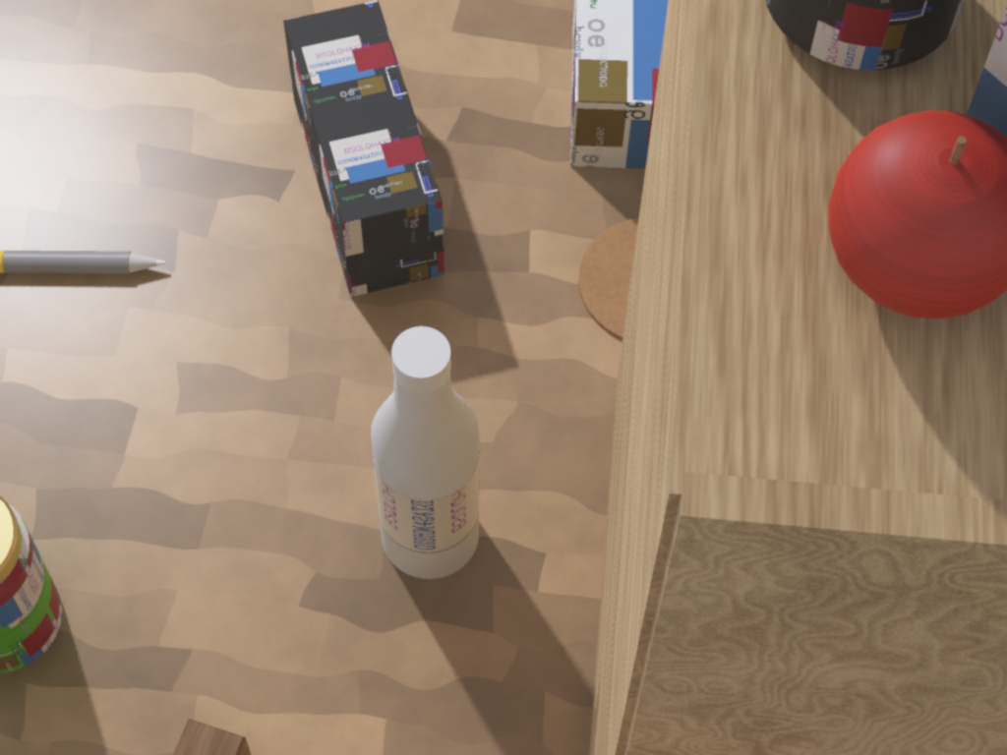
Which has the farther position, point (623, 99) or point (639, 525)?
point (623, 99)

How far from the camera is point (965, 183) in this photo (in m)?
0.553

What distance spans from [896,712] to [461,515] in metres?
0.477

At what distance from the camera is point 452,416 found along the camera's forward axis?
106.1cm

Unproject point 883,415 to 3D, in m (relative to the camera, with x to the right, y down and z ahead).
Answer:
(0.111, 0.011, 0.581)

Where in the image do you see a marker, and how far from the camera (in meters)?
(74, 261), 1.289 meters

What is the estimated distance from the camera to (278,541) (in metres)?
1.213

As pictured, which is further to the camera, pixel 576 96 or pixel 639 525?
pixel 576 96

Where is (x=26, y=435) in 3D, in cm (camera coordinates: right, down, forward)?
(-30.0, 3.7, 124.5)

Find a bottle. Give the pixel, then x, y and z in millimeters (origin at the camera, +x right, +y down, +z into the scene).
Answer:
(426, 461), at (-42, 45, 1070)

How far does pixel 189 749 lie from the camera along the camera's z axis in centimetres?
111.5

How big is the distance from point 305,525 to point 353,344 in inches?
5.12

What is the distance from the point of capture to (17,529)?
1081 millimetres

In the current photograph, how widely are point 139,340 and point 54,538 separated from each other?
0.144 m

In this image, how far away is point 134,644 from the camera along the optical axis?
1180 mm

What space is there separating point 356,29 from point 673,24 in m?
0.473

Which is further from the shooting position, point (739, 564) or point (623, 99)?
point (623, 99)

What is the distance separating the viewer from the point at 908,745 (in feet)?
2.368

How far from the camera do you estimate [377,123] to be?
1.252m
